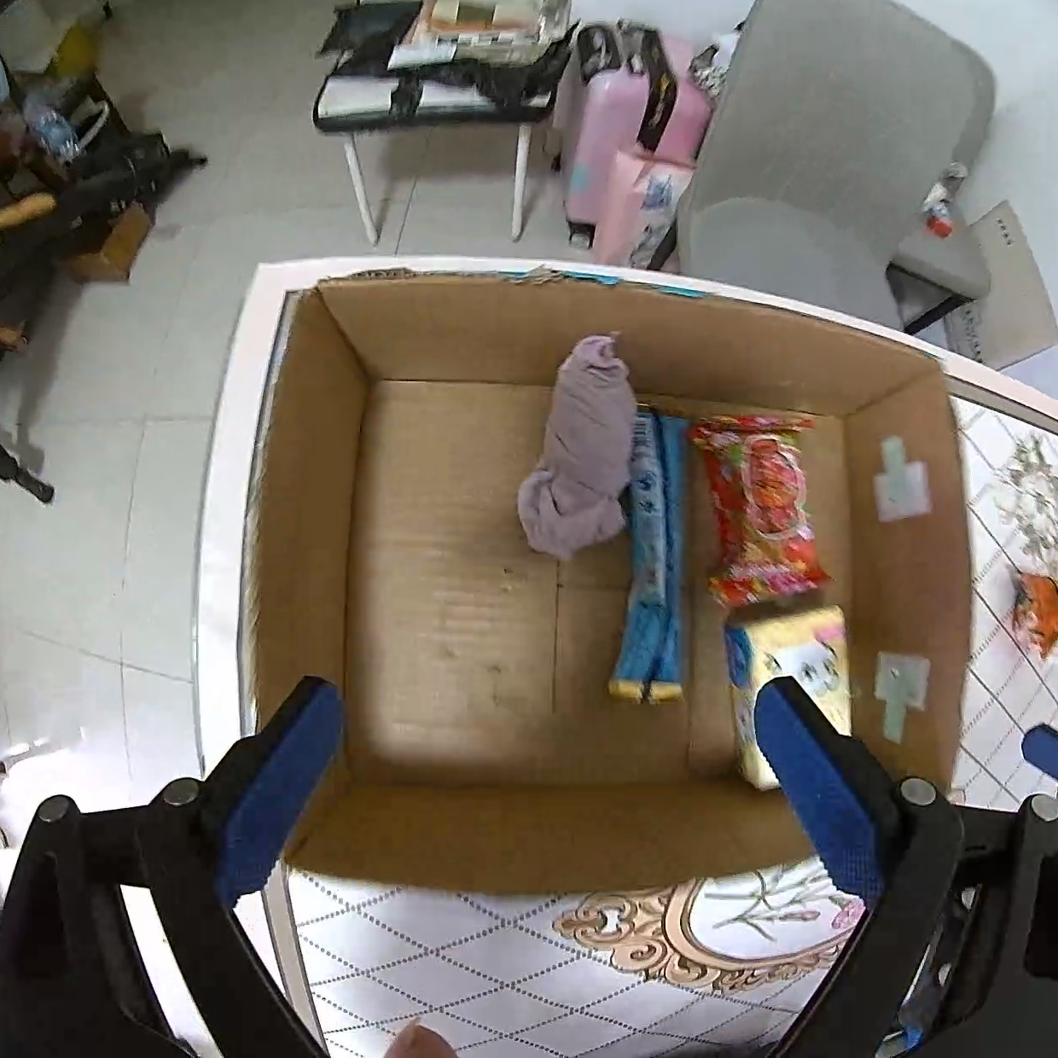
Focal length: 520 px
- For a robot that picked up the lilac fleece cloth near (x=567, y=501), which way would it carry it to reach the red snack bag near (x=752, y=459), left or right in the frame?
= right
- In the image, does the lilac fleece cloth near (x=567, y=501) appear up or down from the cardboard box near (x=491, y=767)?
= up
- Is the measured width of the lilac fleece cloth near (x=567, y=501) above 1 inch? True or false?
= True
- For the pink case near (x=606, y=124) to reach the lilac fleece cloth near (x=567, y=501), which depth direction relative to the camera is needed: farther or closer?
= closer
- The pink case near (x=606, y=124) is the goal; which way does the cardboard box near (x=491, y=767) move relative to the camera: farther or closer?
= farther
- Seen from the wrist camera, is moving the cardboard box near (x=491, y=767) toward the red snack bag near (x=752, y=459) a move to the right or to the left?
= right
